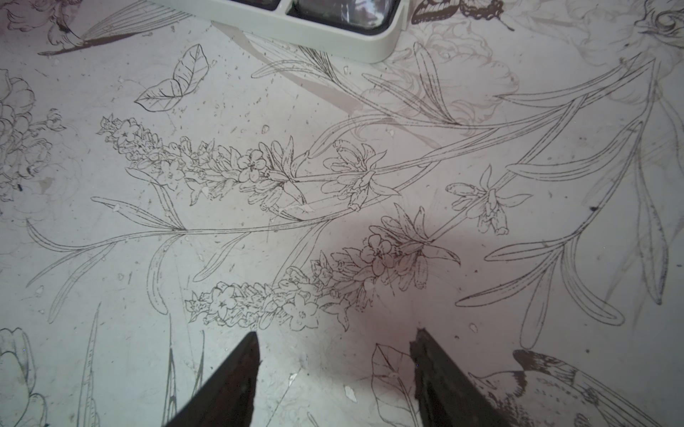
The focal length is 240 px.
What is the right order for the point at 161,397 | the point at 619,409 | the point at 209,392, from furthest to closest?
the point at 161,397 → the point at 619,409 → the point at 209,392

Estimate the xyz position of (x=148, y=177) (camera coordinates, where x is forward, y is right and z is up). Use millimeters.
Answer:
(175, -136, 22)

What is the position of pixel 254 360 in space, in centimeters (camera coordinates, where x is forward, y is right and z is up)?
(9.0, -3.1, -5.3)

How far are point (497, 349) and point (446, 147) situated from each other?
0.111 meters

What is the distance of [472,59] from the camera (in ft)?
0.527

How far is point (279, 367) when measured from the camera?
14.1 centimetres

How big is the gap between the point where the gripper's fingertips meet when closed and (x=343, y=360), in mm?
52

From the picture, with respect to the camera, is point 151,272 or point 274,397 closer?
point 274,397

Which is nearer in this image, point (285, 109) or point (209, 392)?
point (209, 392)

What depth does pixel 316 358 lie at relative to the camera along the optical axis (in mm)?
140

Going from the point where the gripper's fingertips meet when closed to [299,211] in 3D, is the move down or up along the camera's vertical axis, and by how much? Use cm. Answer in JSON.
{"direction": "up", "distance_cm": 5.0}

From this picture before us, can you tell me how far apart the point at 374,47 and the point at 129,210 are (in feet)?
0.659

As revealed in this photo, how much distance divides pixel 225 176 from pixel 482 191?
0.549 ft

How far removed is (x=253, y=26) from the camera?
18.1 cm

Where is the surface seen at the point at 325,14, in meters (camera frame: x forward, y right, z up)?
(0.160, -0.007, 0.121)

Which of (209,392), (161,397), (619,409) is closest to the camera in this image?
(209,392)

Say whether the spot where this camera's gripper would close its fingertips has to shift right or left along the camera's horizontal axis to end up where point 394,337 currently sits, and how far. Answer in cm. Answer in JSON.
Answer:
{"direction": "right", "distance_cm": 3.3}

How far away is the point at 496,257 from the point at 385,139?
0.093m

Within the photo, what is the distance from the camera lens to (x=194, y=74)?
7.36 inches

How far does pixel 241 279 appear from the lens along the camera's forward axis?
15.3 centimetres

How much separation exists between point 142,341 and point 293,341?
100mm

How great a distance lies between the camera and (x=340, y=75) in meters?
0.171

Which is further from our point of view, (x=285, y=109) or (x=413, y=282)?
(x=285, y=109)

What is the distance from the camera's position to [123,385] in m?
0.151

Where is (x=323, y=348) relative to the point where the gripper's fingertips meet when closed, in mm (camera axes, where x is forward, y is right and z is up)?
(45, -8, -25)

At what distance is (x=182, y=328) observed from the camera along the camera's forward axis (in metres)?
0.153
